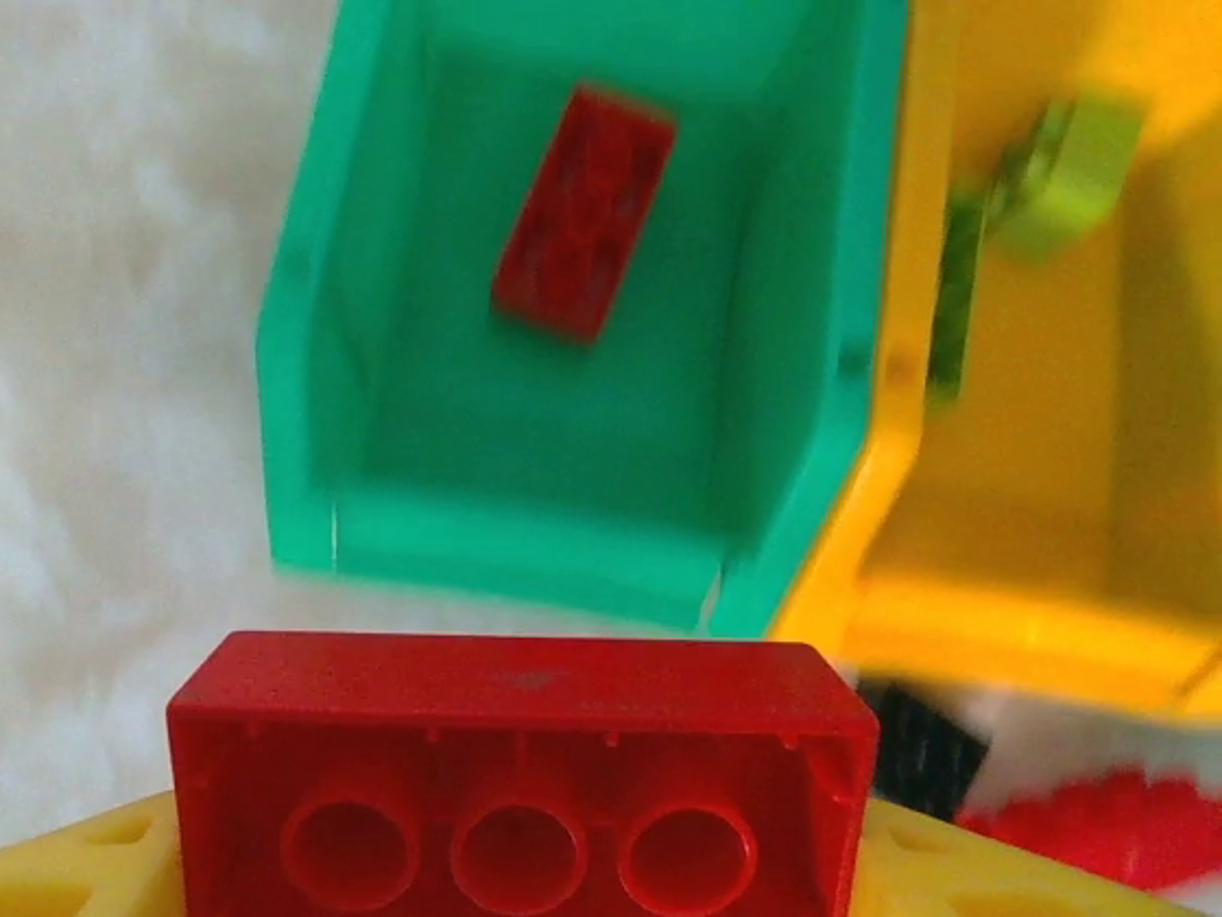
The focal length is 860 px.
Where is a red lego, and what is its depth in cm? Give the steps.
Pixel: (468, 819)
Opposite edges: (179, 813), (858, 829)
Span in pixels = √((858 − 179)² + (829 − 813)²) = 679 px
True span ≈ 6.1 cm
Depth = focal length × true span ÷ span in pixels = 860 × 6.1 ÷ 679 = 7.7 cm
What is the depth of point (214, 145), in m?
0.252
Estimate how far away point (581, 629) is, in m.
0.239
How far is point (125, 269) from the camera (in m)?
0.245
